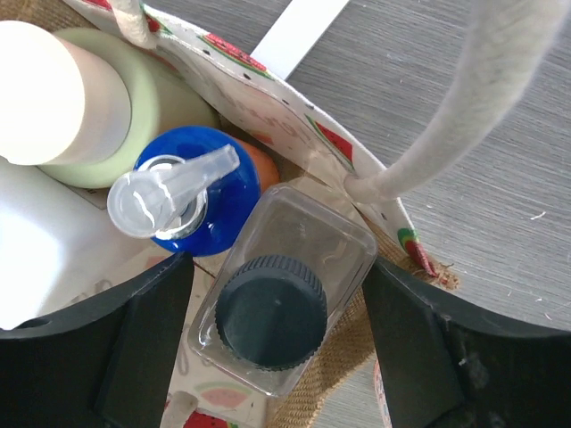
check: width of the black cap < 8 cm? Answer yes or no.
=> Yes
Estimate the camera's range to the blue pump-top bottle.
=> 11.6 cm.
